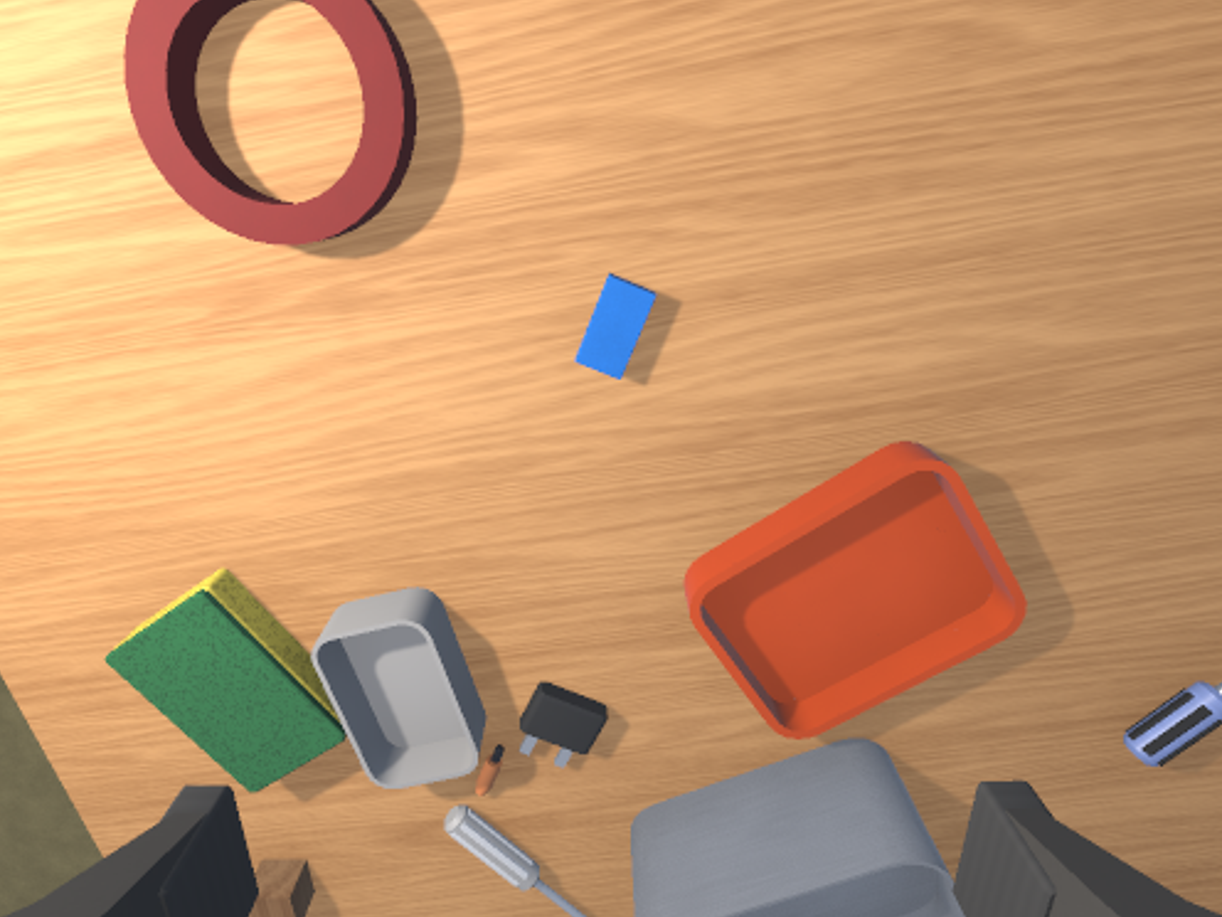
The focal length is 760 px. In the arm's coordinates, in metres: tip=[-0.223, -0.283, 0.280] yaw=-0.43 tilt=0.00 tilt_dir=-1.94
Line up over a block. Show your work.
Block: at (614, 326)
Where the gripper would land: (597, 373)
Offset right in the image: about 0.009 m
Offset up in the image: about 0.024 m
Image right, in the arm's axes = (cos(yaw), sin(yaw)) = (cos(-0.43), sin(-0.43)) = (0.909, -0.417)
Image up, in the arm's axes = (-sin(yaw), cos(yaw)) = (0.417, 0.909)
Move = offset right * image right + offset up * image up = 0.009 * (0.909, -0.417) + 0.024 * (0.417, 0.909) = (0.018, 0.018) m
Goal = tip + move = (-0.223, -0.283) + (0.018, 0.018) = (-0.205, -0.265) m
Distance to move = sqrt(0.018^2 + 0.018^2) = 0.025 m
Lined up before moving (within 0.02 m)? 0.025 >= 0.02, so no
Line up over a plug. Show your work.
Plug: at (562, 721)
Where the gripper would land: (597, 373)
Offset right in the image: about -0.022 m
Offset up in the image: about -0.192 m
Image right, in the arm's axes = (cos(yaw), sin(yaw)) = (cos(-0.43), sin(-0.43)) = (0.909, -0.417)
Image up, in the arm's axes = (-sin(yaw), cos(yaw)) = (0.417, 0.909)
Move = offset right * image right + offset up * image up = -0.022 * (0.909, -0.417) + (-0.192) * (0.417, 0.909) = (-0.100, -0.165) m
Goal = tip + move = (-0.223, -0.283) + (-0.100, -0.165) = (-0.323, -0.448) m
Distance to move = sqrt((-0.100)^2 + (-0.165)^2) = 0.193 m
Lined up before moving (within 0.02 m)? 0.193 >= 0.02, so no
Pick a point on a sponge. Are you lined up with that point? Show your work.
Sponge: at (232, 681)
Where the gripper would land: (597, 373)
Offset right in the image: about -0.193 m
Offset up in the image: about -0.153 m
Image right, in the arm's axes = (cos(yaw), sin(yaw)) = (cos(-0.43), sin(-0.43)) = (0.909, -0.417)
Image up, in the arm's axes = (-sin(yaw), cos(yaw)) = (0.417, 0.909)
Move = offset right * image right + offset up * image up = -0.193 * (0.909, -0.417) + (-0.153) * (0.417, 0.909) = (-0.239, -0.059) m
Goal = tip + move = (-0.223, -0.283) + (-0.239, -0.059) = (-0.462, -0.342) m
Distance to move = sqrt((-0.239)^2 + (-0.059)^2) = 0.246 m
Lined up (within 0.02 m)? 0.246 >= 0.02, so no
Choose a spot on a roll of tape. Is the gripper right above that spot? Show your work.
Roll of tape: at (171, 85)
Where the gripper would land: (597, 373)
Offset right in the image: about -0.164 m
Offset up in the image: about 0.122 m
Image right, in the arm's axes = (cos(yaw), sin(yaw)) = (cos(-0.43), sin(-0.43)) = (0.909, -0.417)
Image up, in the arm's axes = (-sin(yaw), cos(yaw)) = (0.417, 0.909)
Move = offset right * image right + offset up * image up = -0.164 * (0.909, -0.417) + 0.122 * (0.417, 0.909) = (-0.098, 0.179) m
Goal = tip + move = (-0.223, -0.283) + (-0.098, 0.179) = (-0.321, -0.104) m
Distance to move = sqrt((-0.098)^2 + 0.179^2) = 0.204 m
Lined up (within 0.02 m)? 0.204 >= 0.02, so no
